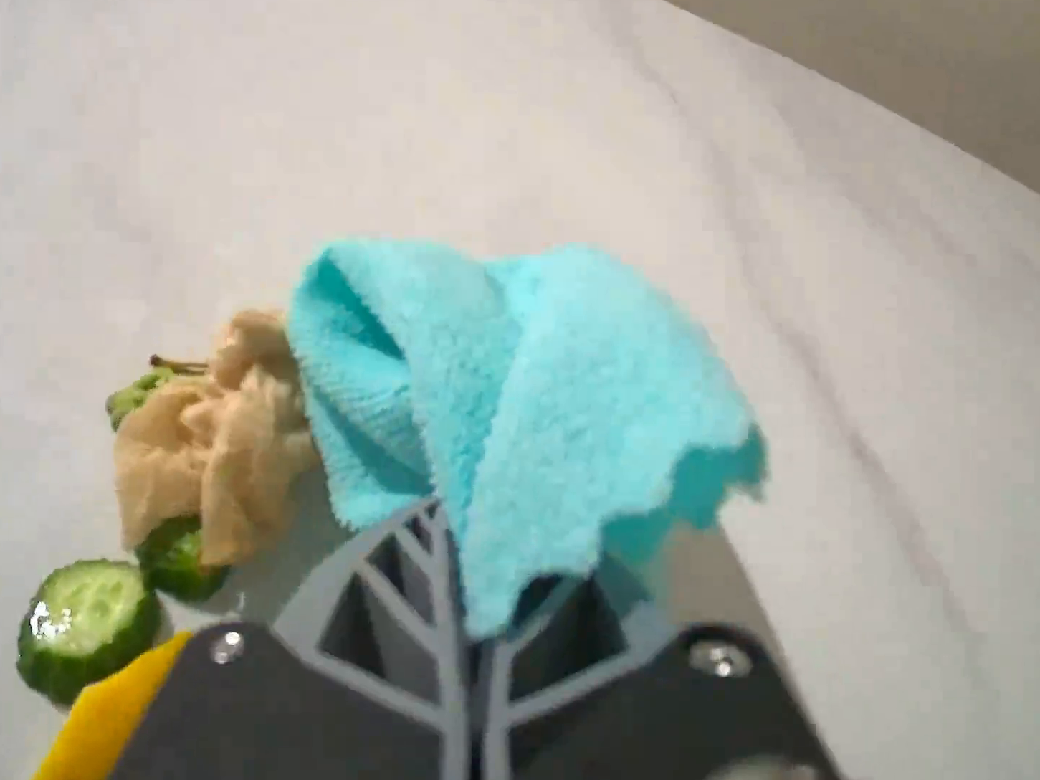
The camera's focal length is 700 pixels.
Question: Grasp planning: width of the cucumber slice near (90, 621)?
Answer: 2.9 cm

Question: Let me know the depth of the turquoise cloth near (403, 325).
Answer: 11.6 cm

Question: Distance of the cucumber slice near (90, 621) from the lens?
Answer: 12.5 cm

